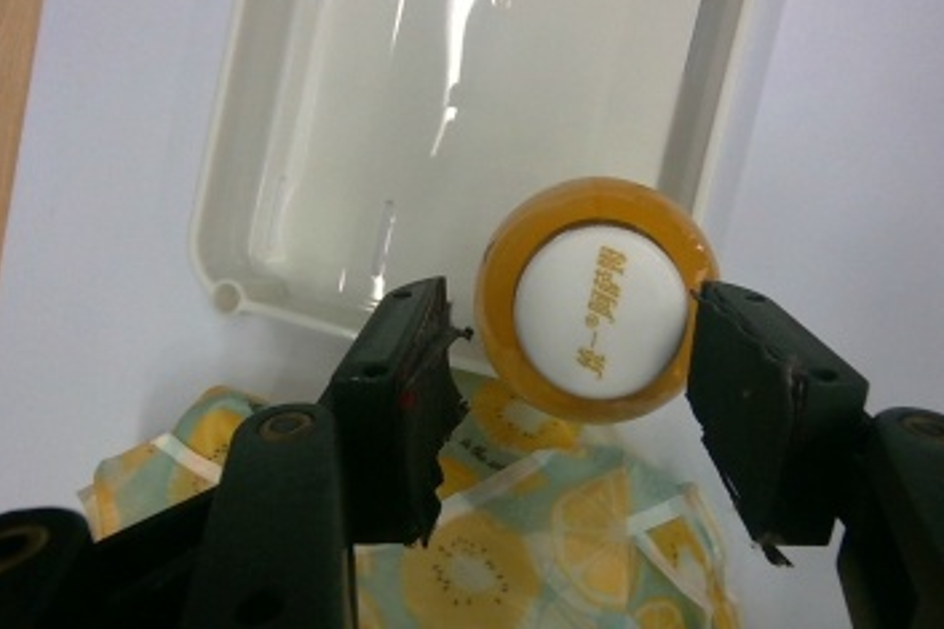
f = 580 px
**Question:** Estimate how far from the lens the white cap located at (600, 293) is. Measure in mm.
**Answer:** 111 mm.

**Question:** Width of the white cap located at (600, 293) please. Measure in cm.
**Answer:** 3.3 cm.

